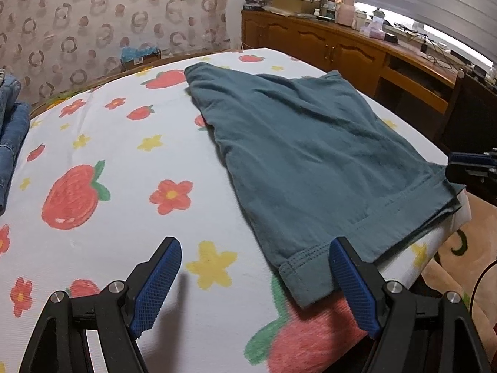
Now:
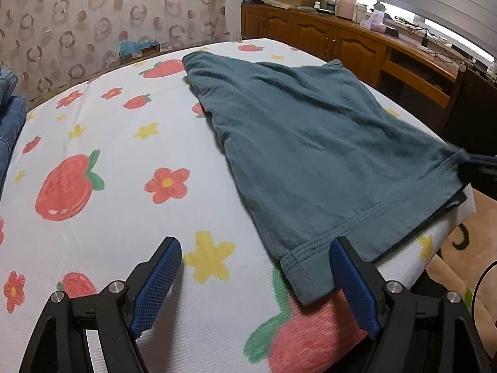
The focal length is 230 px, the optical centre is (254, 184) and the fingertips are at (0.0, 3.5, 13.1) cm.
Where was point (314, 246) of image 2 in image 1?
[310, 252]
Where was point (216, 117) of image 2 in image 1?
[218, 131]
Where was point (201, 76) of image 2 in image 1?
[202, 89]
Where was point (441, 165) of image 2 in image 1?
[434, 176]
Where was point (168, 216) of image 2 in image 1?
[173, 226]
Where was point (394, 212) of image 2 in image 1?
[388, 220]
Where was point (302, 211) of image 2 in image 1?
[300, 222]
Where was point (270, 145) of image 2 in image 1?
[270, 159]
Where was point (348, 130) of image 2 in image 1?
[346, 142]
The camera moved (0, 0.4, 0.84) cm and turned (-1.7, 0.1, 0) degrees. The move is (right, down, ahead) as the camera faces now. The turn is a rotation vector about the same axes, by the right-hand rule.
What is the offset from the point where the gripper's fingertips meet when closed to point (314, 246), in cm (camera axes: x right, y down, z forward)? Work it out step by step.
Match in image 1: (310, 252)
Lens distortion: small
Corrected for the turn = (310, 252) rotated by (1.7, -0.1, 0) degrees = (309, 245)
Shift in x = 309 - 314 = -5 px, too small to triangulate
Depth ≈ 12.1 cm
Right of the camera ≈ 3.3 cm
Down from the camera ≈ 3.4 cm
Offset = (right, down, depth) - fingertips = (3.3, 3.4, 12.1) - (0.0, 3.5, 13.1) = (3.3, -0.1, -1.0) cm
If I closed now, would that point be between the fingertips? maybe
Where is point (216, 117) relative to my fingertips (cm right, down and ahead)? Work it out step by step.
Match in image 1: (218, 131)
Lens distortion: small
Corrected for the turn = (218, 131) rotated by (1.7, -0.1, 0) degrees = (217, 124)
Shift in y = 124 - 117 = 7 px, too small to triangulate
Depth ≈ 19.5 cm
Right of the camera ≈ -3.3 cm
Down from the camera ≈ -5.9 cm
Offset = (right, down, depth) - fingertips = (-3.3, -5.9, 19.5) - (0.0, 3.5, 13.1) = (-3.3, -9.4, 6.4) cm
If I closed now, would that point be between the fingertips? no
